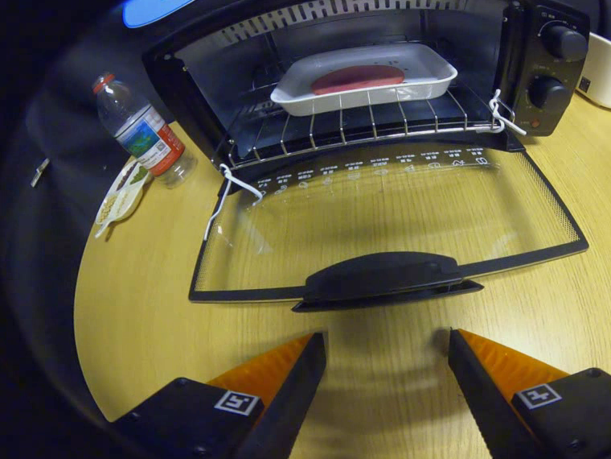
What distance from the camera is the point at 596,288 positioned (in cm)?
10.1

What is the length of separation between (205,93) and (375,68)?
15.7 centimetres

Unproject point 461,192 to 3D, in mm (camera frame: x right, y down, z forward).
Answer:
(124, -36, 184)

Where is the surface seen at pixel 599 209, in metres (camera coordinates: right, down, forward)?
(0.264, -0.024, 0.127)

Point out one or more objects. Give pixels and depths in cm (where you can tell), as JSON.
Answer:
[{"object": "white baking dish", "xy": [365, 77], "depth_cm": 19.6}, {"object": "wire rack", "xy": [355, 126]}, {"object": "plastic water bottle", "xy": [142, 134]}, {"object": "small pale packet", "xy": [120, 196]}]

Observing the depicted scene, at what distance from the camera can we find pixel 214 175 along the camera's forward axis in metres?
0.299

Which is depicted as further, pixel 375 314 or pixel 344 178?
pixel 344 178

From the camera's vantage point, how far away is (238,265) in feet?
0.725

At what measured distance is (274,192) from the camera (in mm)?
249

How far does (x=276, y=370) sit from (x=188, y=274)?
0.540ft

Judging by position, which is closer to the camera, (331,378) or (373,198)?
(331,378)

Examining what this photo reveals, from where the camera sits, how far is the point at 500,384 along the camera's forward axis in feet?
0.205

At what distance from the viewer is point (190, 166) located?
0.312 metres

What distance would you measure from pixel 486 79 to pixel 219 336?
0.332 m

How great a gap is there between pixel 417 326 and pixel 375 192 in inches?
5.00

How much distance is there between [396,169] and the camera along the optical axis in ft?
0.710

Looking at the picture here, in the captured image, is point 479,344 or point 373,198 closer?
point 479,344

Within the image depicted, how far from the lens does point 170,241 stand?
27.0cm
